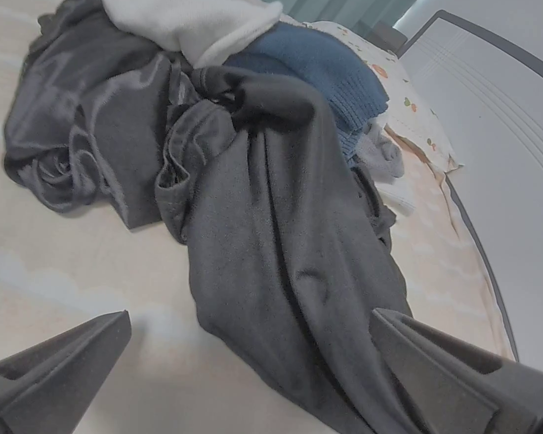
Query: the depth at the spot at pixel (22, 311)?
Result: 83 mm
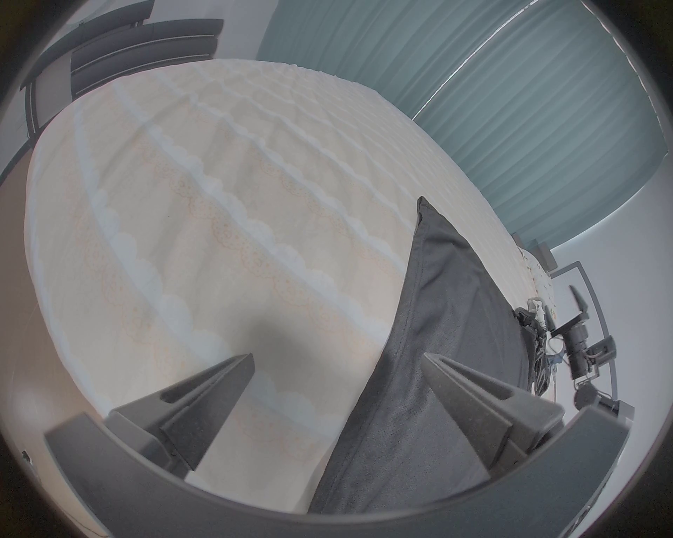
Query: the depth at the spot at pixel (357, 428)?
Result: 92 mm
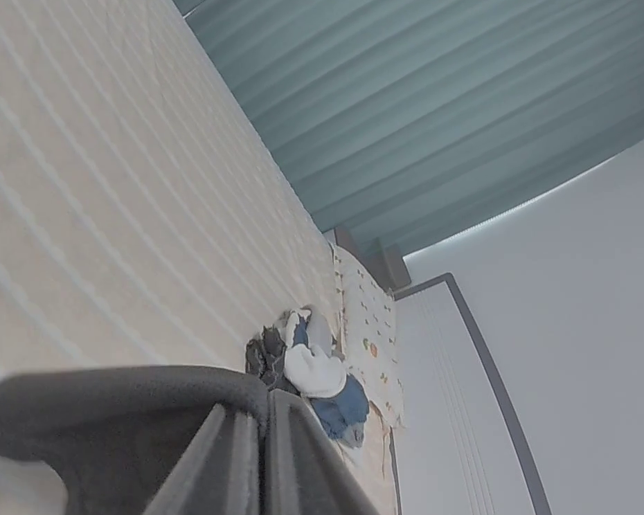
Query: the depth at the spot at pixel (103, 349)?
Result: 369 mm
